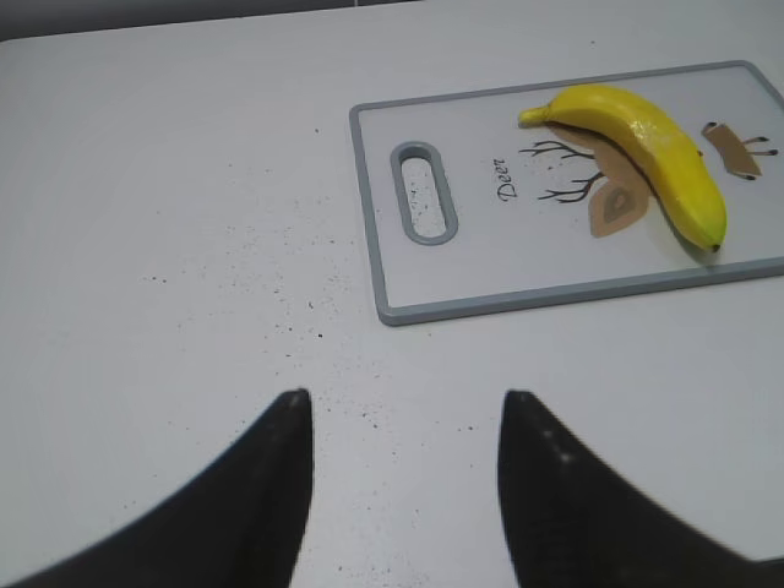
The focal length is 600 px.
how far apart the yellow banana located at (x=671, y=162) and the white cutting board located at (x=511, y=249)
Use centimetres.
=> Somewhere around 12.4 centimetres.
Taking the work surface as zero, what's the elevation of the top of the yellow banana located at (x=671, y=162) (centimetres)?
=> Its top is 4.0 centimetres up.
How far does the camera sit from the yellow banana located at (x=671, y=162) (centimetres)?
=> Somewhere near 41.2 centimetres.
